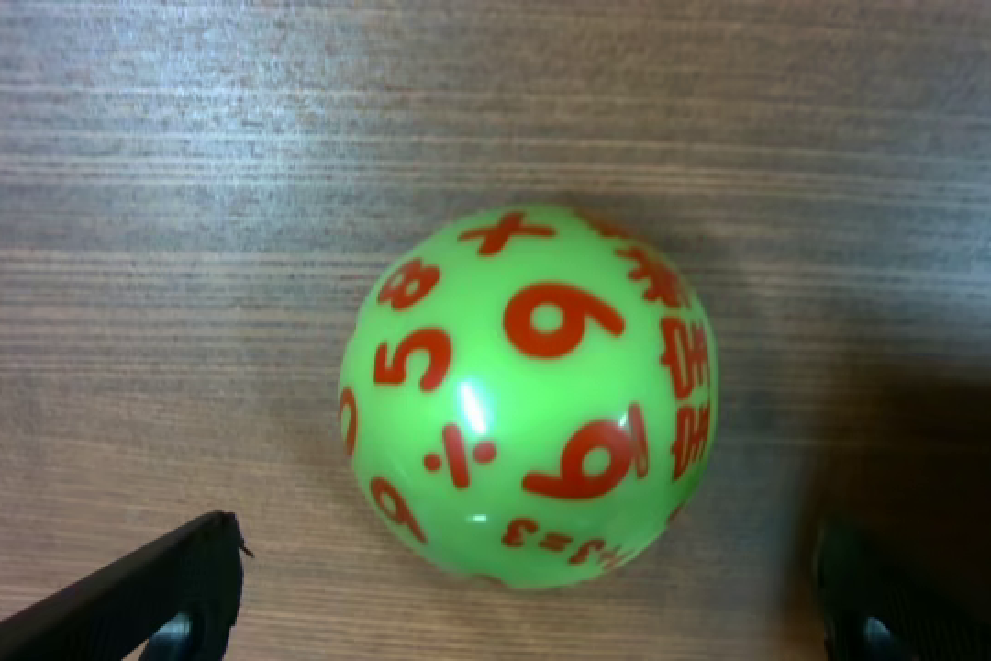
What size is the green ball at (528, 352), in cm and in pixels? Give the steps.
Physical span ~ 5.8 cm
Edges: (528, 206), (528, 586)
Apparent span = 586 - 206 = 380 px
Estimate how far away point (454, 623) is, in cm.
16.8
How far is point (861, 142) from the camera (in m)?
0.13
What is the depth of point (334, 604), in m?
0.17
